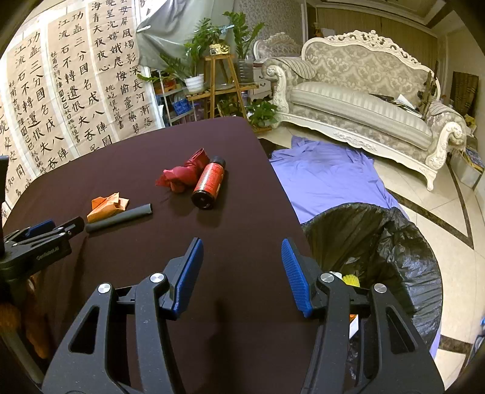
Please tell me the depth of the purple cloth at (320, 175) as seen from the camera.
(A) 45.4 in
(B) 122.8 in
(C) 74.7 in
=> A
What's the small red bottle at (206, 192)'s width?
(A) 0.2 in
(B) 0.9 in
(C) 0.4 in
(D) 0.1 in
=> B
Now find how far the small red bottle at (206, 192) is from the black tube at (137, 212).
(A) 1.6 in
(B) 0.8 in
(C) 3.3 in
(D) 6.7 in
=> C
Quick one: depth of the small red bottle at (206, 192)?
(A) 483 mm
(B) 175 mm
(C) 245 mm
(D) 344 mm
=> B
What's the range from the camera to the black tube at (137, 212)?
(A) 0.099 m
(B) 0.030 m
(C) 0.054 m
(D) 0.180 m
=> D
